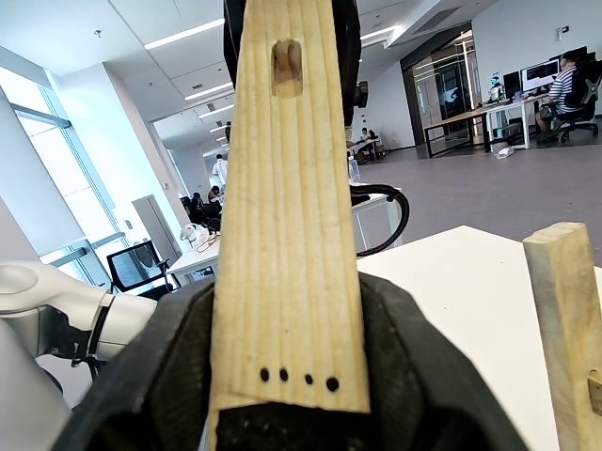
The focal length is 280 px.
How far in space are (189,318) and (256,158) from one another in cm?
5.4

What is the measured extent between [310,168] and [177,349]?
0.201 feet

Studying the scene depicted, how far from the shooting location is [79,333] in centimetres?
28.8

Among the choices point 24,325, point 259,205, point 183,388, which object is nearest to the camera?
point 183,388

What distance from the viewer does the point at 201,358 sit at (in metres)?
0.070

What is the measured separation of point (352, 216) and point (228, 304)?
4.3 centimetres

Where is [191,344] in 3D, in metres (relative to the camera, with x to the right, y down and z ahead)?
(-0.024, 0.021, 0.065)

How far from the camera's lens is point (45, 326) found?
27.7 centimetres

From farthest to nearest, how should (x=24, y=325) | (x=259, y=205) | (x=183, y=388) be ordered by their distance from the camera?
(x=24, y=325), (x=259, y=205), (x=183, y=388)

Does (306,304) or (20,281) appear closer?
(306,304)

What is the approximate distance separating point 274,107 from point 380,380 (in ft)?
0.289

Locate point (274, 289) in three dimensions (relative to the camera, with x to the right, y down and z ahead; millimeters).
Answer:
(-6, 11, 77)

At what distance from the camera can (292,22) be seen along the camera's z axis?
10.6 centimetres

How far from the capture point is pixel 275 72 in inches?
4.16

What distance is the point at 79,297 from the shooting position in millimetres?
296

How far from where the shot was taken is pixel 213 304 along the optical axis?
0.079 metres

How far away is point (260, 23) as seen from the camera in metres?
0.107

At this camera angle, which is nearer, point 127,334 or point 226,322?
point 226,322

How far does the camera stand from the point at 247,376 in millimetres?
71

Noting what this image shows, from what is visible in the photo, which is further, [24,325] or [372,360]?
[24,325]

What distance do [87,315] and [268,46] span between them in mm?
308

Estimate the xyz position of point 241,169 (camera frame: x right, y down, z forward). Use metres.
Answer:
(-0.018, -0.026, 0.092)
